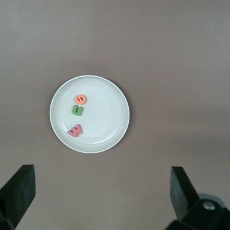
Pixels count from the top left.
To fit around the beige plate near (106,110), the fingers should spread 20 centimeters.
